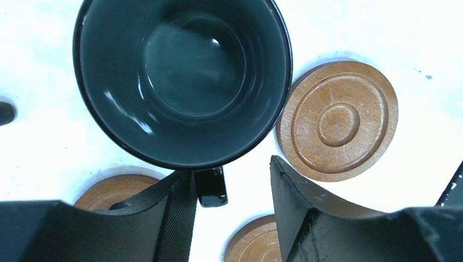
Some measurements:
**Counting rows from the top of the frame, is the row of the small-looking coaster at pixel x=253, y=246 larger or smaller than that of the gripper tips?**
The row number is larger for the small-looking coaster at pixel x=253, y=246.

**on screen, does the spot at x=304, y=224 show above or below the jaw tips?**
In the image, the spot at x=304, y=224 is below the jaw tips.

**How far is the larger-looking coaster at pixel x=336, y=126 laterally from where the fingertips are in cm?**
Around 9.1 centimeters right.

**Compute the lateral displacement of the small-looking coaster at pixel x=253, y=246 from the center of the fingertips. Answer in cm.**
About 1.8 centimeters right, I think.

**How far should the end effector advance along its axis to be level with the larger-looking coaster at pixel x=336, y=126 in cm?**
I'd say 5.9 centimeters.

